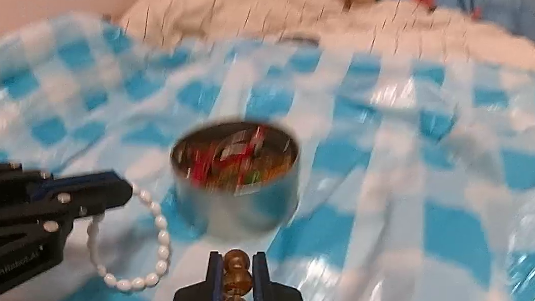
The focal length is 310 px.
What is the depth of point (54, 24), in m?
0.391
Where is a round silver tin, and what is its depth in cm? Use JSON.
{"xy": [239, 202], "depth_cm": 20.1}
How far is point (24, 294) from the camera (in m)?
0.186
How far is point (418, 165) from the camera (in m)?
0.226
